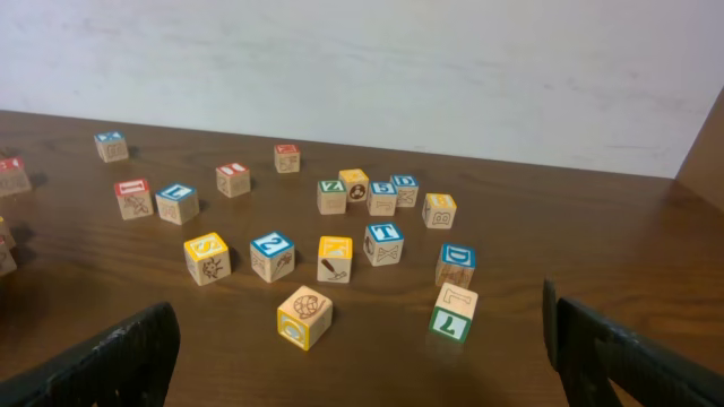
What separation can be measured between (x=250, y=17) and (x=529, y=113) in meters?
0.449

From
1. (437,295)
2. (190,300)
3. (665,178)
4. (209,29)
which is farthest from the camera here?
(665,178)

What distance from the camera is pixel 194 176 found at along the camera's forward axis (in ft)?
1.570

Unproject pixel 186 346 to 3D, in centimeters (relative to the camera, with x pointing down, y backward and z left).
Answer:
(10.7, -27.0, 12.8)

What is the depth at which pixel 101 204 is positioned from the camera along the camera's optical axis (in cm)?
40.7

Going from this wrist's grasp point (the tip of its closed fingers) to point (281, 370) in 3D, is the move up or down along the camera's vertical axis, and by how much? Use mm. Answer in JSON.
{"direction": "down", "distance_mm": 86}

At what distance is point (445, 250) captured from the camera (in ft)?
1.140

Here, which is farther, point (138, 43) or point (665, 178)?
point (665, 178)

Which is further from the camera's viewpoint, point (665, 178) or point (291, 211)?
point (665, 178)

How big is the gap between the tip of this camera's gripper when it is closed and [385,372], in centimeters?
19.6

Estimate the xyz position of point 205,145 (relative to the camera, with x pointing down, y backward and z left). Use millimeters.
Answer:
(-87, -561, 235)

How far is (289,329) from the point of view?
0.276 meters

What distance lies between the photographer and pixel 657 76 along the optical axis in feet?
1.813

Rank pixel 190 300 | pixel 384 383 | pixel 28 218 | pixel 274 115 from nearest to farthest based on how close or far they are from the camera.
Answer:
1. pixel 384 383
2. pixel 190 300
3. pixel 28 218
4. pixel 274 115

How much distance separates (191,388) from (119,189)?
237mm

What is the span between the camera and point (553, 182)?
575 mm

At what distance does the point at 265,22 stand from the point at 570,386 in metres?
0.562

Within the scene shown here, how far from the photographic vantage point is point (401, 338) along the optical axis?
29.5 cm

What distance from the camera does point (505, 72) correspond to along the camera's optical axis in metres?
0.553

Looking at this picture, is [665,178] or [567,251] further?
[665,178]

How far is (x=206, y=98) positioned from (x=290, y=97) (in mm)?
134

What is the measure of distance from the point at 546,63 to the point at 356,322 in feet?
1.580

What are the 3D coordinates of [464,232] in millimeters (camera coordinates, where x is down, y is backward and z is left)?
(36, -432, -124)

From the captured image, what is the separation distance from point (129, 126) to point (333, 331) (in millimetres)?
517

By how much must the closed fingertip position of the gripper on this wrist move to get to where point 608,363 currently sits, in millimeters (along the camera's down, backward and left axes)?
(-1, 19, -52)

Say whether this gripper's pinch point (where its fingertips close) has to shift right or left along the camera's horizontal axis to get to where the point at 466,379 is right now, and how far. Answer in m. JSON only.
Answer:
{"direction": "right", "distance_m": 0.080}

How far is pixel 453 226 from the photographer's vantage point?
442mm
